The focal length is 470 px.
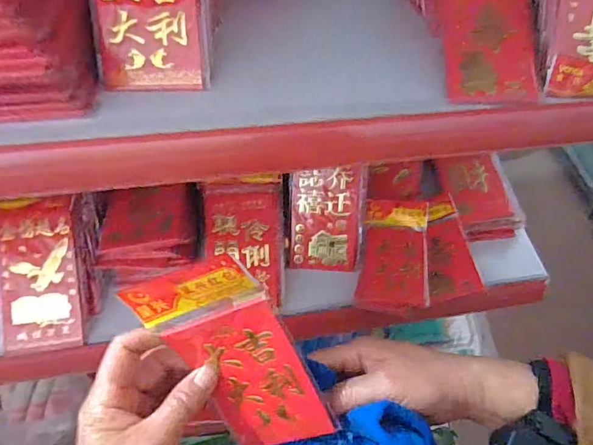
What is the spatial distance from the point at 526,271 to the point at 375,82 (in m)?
0.325

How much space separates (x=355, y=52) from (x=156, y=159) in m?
0.301

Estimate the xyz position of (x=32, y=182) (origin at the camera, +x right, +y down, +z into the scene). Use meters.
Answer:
(-0.226, -0.035, 0.451)

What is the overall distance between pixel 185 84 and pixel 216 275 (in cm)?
18.2

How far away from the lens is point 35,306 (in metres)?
0.592

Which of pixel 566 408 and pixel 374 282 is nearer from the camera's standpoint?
pixel 566 408

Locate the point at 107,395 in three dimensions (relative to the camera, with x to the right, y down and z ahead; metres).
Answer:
(-0.116, 0.109, 0.318)

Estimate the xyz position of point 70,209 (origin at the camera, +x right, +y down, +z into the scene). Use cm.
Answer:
(-25.6, -1.6, 59.1)

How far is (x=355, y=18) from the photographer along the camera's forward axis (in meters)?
0.585

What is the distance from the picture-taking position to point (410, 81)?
0.616 meters

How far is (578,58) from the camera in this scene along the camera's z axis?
0.358 m

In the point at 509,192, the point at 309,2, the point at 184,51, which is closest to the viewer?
the point at 184,51

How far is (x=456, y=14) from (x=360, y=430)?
341 mm

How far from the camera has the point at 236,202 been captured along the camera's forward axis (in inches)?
24.54

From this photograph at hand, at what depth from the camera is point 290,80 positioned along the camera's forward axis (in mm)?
626

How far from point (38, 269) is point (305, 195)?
1.045 feet

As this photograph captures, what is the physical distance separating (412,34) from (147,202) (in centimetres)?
39.1

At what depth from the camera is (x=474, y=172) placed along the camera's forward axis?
0.658 metres

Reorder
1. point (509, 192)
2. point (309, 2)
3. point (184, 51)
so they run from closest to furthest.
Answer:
point (184, 51) < point (309, 2) < point (509, 192)

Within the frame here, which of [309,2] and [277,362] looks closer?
[277,362]

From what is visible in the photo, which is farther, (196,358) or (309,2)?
(309,2)

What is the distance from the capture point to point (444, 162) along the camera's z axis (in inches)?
26.41

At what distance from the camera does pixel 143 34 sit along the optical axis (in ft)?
1.302
